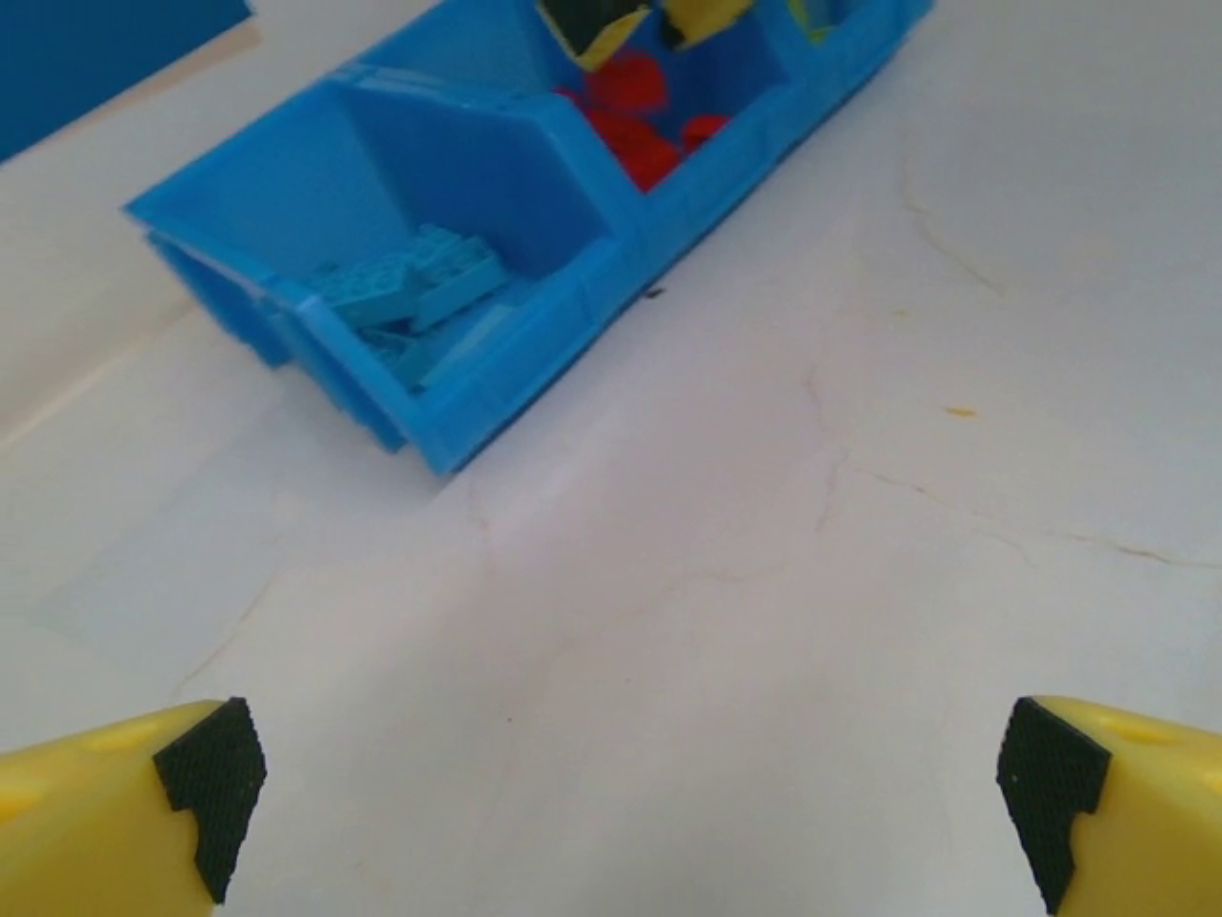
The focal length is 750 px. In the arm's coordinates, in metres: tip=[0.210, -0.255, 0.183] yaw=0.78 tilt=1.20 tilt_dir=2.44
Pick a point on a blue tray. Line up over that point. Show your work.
Blue tray: pixel (443, 128)
Going straight down, the gripper lands: below the image
Gap right in the image ≈ -0.109 m
Gap up in the image ≈ 0.363 m
Image right, in the arm's axes = (cos(yaw), sin(yaw)) = (cos(0.78), sin(0.78)) = (0.711, 0.703)
Image up, in the arm's axes = (-sin(yaw), cos(yaw)) = (-0.703, 0.711)
Move = gap right × image right + gap up × image up = -0.109 × (0.711, 0.703) + 0.363 × (-0.703, 0.711) = (-0.333, 0.181) m
Goal = tip + move = (0.210, -0.255) + (-0.333, 0.181) = (-0.123, -0.074) m
Length of the move = √((-0.333)² + 0.181²) = 0.379 m
Lined up already (within 0.02 m)? 0.379 ≥ 0.02, so no
